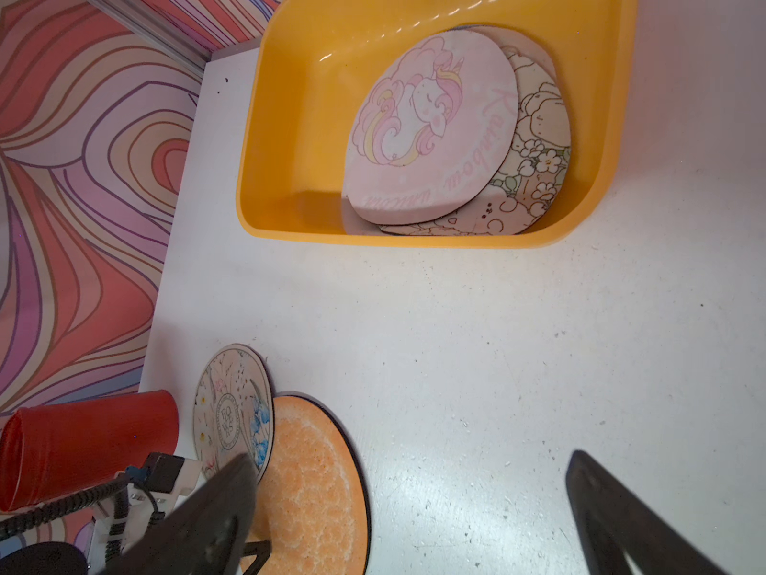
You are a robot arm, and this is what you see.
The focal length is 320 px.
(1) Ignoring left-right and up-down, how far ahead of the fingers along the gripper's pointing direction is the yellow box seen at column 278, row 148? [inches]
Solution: approx. 13.3 in
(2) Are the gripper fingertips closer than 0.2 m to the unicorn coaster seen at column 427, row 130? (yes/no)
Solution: no
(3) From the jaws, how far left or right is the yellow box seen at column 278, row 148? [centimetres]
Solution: left 16.5 cm
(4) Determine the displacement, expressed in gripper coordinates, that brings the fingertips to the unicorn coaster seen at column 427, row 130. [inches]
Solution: right 0.3 in, up 3.0 in and forward 10.2 in
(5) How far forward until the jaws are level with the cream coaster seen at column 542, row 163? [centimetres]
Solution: approx. 20.1 cm
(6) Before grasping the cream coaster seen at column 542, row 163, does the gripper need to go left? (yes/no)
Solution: no
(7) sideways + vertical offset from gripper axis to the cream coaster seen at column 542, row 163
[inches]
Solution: right 3.7 in and up 2.2 in
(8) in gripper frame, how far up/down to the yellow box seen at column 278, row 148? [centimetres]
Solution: up 5.5 cm
